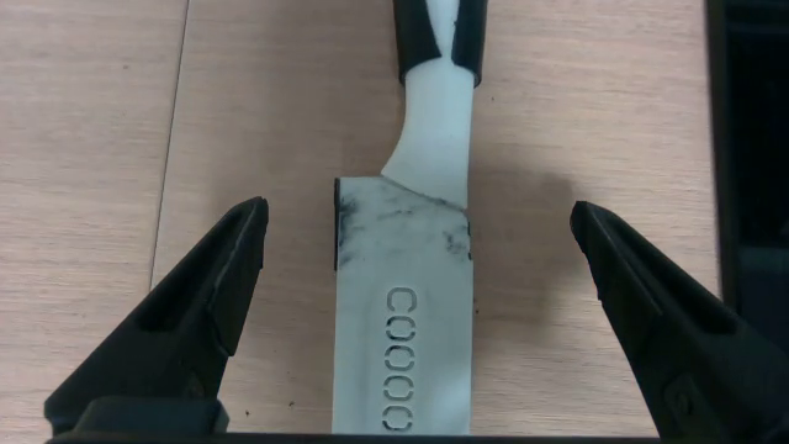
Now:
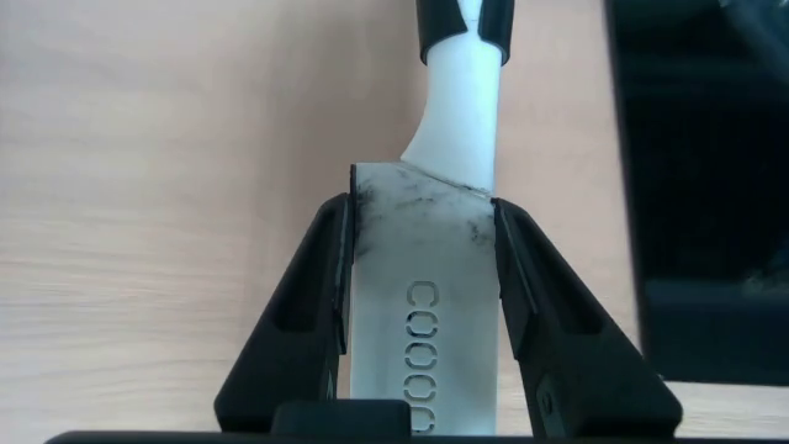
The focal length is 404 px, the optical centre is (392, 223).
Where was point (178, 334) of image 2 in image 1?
[37, 343]
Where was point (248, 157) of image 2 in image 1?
[143, 77]
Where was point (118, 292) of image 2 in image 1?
out of view
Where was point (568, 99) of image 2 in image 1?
out of view
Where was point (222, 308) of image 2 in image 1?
[104, 304]
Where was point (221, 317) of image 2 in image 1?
[103, 317]
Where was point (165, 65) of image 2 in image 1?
out of view
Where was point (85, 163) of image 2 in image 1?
out of view
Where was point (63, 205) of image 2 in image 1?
out of view
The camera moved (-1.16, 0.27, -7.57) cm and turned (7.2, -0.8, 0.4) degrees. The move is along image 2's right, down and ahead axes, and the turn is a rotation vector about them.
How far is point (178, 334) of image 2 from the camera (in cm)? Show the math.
In image 1: (37, 343)
Lens distortion: small
With the camera's turn undone = (37, 343) rotated by (-7.2, 0.8, -0.4) degrees = (32, 401)
Disparity in x = 32 − 178 = -146 px
Pixels from centre = 32 − 392 = -360 px
Depth = (focal length × move right − pixels from centre × move ahead) ÷ disparity = (404 × (-1.16) − (-360) × (-7.57)) ÷ (-146) = (-468.64 − 2725.2) ÷ (-146) = -3193.84 ÷ (-146) = 21.9 cm
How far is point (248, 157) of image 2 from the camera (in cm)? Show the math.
In image 1: (143, 77)
Lens distortion: small
With the camera's turn undone = (143, 77) rotated by (-7.2, 0.8, -0.4) degrees = (159, 135)
Disparity in x = 159 − 248 = -89 px
Pixels from centre = 159 − 392 = -233 px
Depth = (focal length × move right − pixels from centre × move ahead) ÷ disparity = (404 × (-1.16) − (-233) × (-7.57)) ÷ (-89) = (-468.64 − 1763.81) ÷ (-89) = -2232.45 ÷ (-89) = 25.1 cm
